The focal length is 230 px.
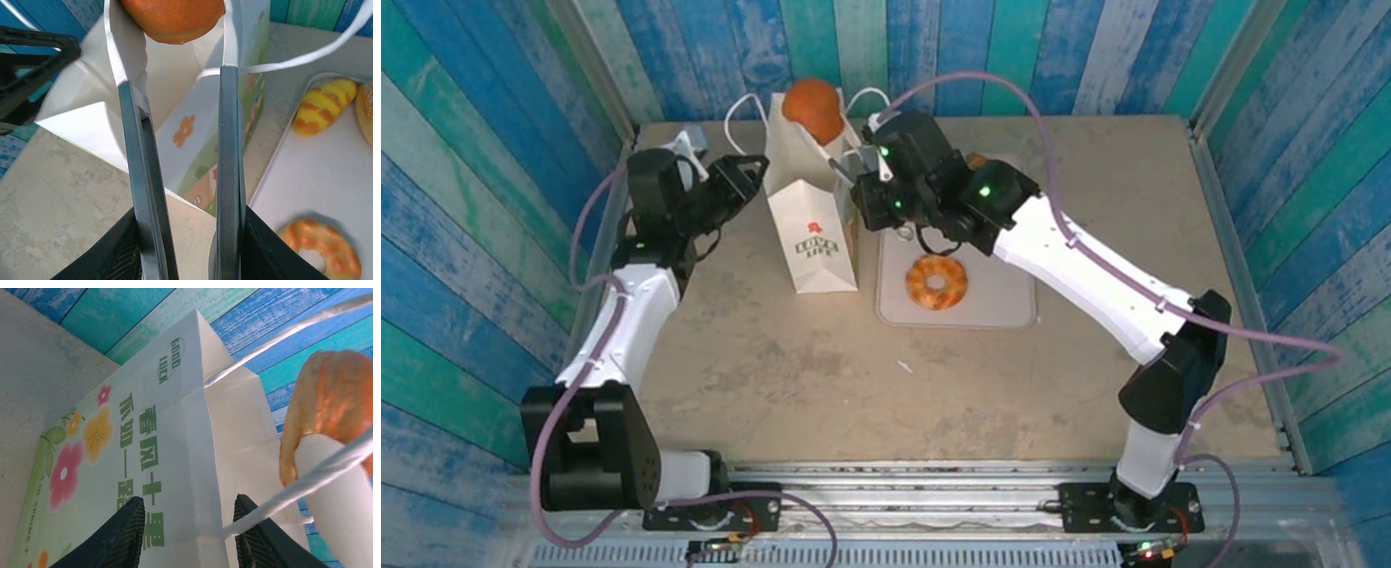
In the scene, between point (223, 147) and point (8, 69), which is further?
point (8, 69)

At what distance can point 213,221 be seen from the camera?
35.9 centimetres

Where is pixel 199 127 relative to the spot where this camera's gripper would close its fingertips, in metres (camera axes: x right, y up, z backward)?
(0.008, 0.041, -0.088)

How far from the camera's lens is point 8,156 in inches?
21.99

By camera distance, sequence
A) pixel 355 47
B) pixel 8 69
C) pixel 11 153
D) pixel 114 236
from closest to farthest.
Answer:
pixel 114 236 < pixel 8 69 < pixel 355 47 < pixel 11 153

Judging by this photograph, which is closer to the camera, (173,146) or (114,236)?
(114,236)

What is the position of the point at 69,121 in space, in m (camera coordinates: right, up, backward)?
(-0.084, 0.013, -0.163)

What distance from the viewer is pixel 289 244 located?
299 mm

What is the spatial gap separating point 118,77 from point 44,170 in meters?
0.475

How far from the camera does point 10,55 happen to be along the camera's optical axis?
20.0 centimetres

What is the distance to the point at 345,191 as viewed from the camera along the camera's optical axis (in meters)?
0.327

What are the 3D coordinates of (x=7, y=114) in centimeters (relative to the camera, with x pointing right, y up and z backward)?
(-12.5, 1.7, -15.7)

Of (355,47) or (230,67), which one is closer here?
(230,67)

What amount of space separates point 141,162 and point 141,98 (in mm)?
34

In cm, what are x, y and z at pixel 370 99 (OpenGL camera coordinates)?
(26.4, 5.6, -32.3)

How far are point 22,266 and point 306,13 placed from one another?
72.2 centimetres

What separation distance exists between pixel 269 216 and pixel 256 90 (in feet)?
0.611

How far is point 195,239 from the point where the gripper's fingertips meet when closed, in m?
0.289

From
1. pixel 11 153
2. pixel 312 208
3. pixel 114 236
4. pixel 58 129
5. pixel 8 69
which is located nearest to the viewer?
pixel 114 236

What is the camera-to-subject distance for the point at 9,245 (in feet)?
1.422

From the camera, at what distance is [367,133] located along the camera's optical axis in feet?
1.088

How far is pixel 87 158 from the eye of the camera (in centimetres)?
46.4

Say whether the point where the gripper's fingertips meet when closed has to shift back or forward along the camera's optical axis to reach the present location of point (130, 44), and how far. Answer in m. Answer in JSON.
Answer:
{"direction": "forward", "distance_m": 0.021}

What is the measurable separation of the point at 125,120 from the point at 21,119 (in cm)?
16.3

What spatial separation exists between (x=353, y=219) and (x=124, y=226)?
1.169ft

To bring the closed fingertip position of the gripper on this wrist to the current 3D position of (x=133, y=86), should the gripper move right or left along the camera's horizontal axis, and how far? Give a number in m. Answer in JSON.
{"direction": "left", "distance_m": 0.025}

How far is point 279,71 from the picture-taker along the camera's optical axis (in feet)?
1.420
